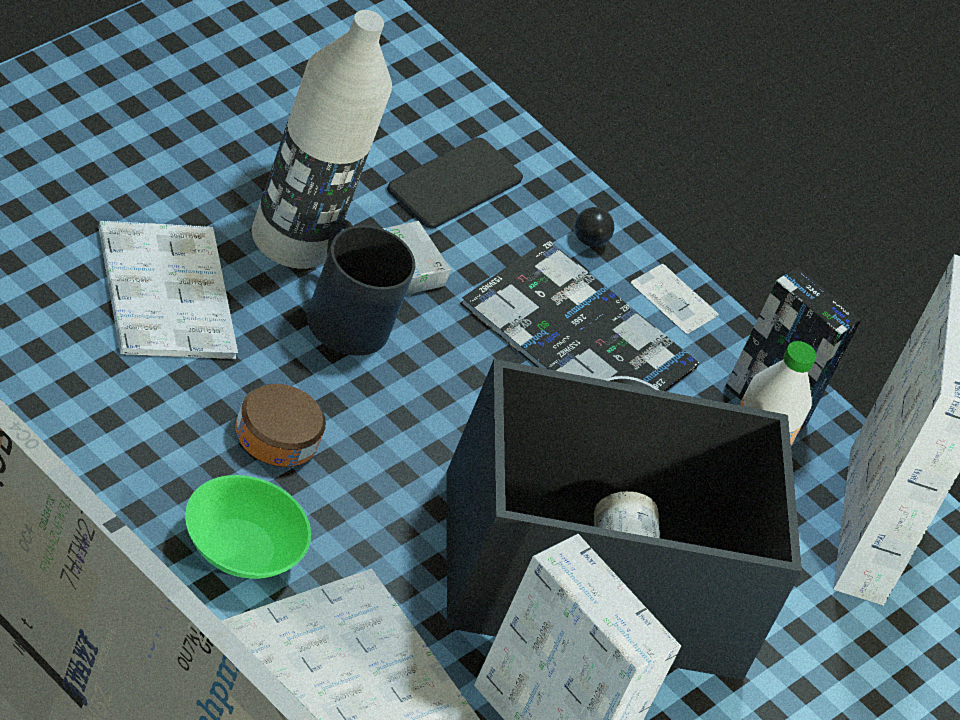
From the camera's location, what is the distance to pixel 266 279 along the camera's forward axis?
152.49 inches

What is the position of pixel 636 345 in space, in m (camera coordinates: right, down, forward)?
(0.163, -0.015, 3.946)

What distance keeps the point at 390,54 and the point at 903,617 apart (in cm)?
86.8

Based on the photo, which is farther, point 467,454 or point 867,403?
point 867,403

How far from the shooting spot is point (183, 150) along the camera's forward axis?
3967 mm

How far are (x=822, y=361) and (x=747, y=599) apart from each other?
34.8cm

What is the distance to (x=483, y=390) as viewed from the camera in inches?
144.23

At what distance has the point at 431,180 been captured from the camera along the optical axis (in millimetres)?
4030

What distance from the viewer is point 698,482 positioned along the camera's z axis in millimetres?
3765

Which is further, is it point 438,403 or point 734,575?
point 438,403

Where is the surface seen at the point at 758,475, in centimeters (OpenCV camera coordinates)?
(27.5, 11.4, 373.5)

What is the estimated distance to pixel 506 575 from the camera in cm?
357.0

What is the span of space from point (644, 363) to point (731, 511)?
21.6 cm

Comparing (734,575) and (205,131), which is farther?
(205,131)

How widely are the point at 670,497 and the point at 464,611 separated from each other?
0.287m

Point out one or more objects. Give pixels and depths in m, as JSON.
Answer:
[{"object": "can", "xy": [280, 425], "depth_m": 3.694}]

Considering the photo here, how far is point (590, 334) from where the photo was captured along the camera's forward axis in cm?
393.8

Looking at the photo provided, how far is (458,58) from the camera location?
13.737 ft
